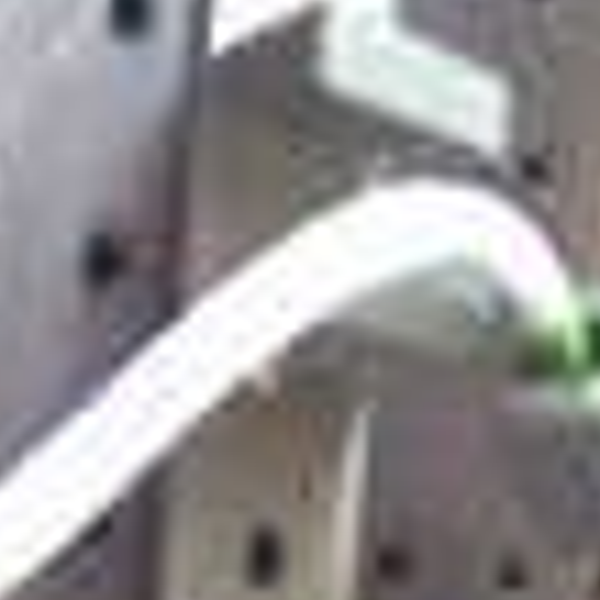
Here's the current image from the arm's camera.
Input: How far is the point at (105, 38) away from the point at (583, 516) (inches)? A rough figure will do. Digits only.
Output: 3
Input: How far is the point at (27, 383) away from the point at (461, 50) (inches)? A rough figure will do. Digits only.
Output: 3
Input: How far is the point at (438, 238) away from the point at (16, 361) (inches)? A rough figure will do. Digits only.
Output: 2
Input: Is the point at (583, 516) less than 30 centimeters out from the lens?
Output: yes
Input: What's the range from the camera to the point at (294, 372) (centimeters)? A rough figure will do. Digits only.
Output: 15
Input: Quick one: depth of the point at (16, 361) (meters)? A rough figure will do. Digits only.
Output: 0.14
